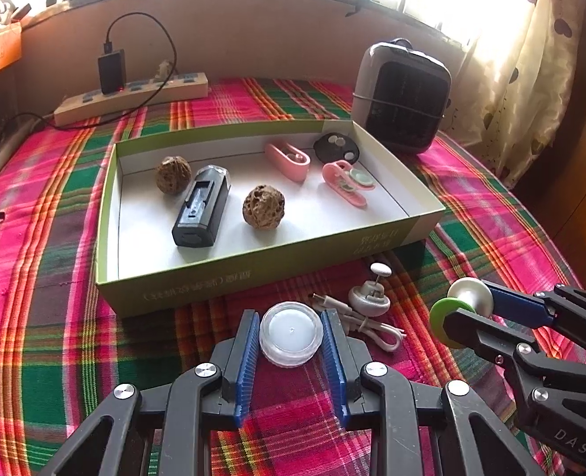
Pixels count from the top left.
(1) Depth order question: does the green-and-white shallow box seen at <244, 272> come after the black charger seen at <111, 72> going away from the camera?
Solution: no
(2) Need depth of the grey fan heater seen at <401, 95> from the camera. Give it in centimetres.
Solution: 26.6 cm
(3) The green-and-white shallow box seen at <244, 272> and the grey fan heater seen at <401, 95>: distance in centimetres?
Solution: 26.4 cm
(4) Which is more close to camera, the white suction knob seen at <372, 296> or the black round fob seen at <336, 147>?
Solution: the white suction knob
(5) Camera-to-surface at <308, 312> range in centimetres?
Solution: 11.8 cm
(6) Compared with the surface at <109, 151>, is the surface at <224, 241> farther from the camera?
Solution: no
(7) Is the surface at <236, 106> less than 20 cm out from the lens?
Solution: no
